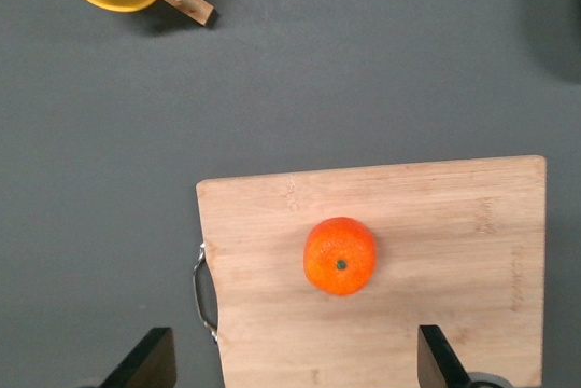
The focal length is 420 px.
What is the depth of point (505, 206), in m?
0.39
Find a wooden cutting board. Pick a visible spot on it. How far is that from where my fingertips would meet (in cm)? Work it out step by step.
Where the fingertips would meet: pixel (297, 353), depth: about 16.4 cm
Wooden cutting board: pixel (427, 289), depth: about 41.1 cm
Ahead = object depth - fingertip depth = 41.1 - 16.4 = 24.7 cm
Right of the fingertips: about 11.3 cm
Down from the fingertips: about 3.0 cm
Distance = sqrt(ahead^2 + right^2 + down^2) = sqrt(24.7^2 + 11.3^2 + 3.0^2) = 27.3 cm
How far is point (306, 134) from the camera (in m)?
0.40
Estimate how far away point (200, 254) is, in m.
0.42
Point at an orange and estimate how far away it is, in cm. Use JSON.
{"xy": [341, 255], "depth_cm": 35.2}
